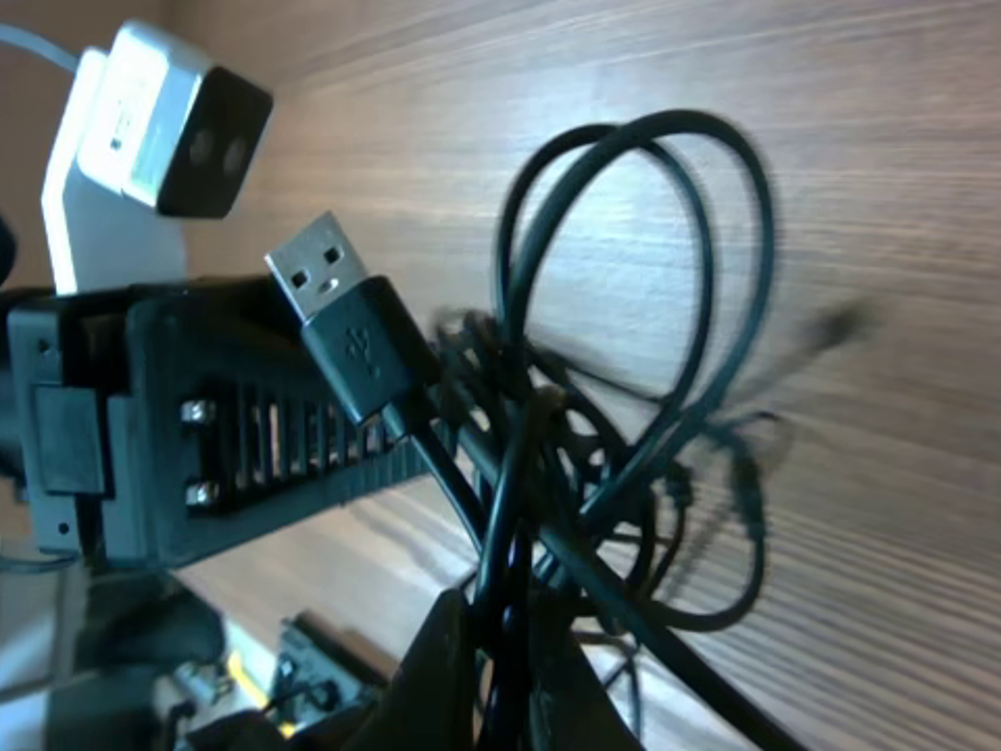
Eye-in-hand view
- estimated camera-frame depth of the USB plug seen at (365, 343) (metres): 0.110
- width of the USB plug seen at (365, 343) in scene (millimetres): 18
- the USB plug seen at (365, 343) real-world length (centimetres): 3.5
